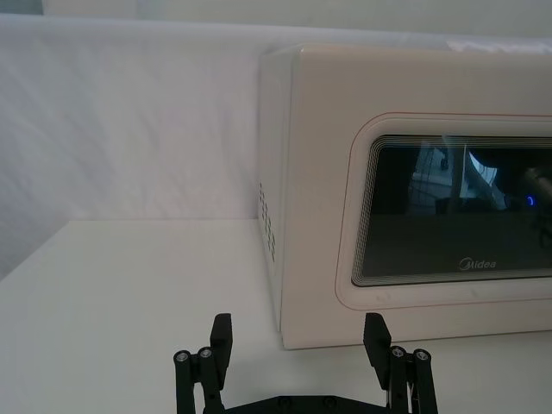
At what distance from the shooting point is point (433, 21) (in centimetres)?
60.3

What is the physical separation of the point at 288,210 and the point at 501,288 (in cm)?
21.3

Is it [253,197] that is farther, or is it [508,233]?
[253,197]

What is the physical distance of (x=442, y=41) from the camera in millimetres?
509

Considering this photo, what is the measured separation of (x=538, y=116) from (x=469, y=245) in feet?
0.35

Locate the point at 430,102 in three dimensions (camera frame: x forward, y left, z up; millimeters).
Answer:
(215, -96, 67)

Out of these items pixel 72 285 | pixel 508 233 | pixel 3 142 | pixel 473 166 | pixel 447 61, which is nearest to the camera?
pixel 447 61

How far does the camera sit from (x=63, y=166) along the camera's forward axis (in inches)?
20.38

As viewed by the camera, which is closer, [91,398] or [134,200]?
[91,398]

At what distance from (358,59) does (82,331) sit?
1.128 ft

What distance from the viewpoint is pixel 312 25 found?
574 mm

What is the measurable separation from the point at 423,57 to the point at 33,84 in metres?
0.51

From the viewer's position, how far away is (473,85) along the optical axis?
0.21m

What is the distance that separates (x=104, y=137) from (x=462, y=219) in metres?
0.48

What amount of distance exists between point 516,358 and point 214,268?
0.34 m

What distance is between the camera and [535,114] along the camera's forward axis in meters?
0.23

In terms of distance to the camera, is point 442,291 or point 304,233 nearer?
point 304,233

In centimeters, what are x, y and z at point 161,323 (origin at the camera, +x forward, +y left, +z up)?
(35.0, 12.1, -12.0)

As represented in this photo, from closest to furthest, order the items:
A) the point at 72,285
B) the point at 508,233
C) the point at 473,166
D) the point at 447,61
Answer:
1. the point at 447,61
2. the point at 473,166
3. the point at 508,233
4. the point at 72,285

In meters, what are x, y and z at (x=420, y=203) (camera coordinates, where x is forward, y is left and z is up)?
(0.254, -0.105, 0.002)

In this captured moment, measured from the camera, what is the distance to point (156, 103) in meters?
0.49

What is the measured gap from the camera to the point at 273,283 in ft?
1.15

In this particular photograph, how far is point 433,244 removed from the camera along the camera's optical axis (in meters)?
0.27
